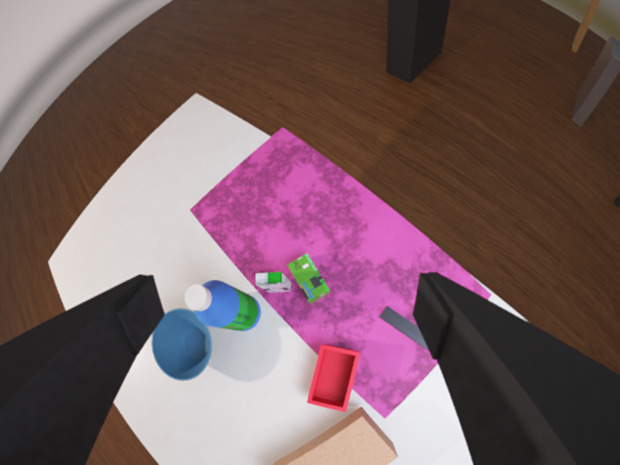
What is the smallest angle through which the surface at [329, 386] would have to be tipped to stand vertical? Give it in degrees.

90

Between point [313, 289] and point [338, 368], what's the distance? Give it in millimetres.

125

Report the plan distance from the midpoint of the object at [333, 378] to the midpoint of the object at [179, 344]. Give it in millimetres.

232

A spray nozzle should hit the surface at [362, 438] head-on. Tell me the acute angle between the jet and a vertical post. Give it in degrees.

0

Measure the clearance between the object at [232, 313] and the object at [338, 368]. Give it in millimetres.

110

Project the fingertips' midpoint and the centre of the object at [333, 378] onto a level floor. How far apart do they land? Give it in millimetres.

65

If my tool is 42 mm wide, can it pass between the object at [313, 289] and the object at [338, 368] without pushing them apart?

Yep

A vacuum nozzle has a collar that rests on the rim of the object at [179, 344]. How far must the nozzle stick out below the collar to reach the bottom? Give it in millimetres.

54

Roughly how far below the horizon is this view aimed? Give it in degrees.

67

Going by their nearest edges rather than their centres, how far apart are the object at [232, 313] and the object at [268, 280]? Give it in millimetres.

24

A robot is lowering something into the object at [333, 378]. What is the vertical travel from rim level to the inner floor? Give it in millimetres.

34

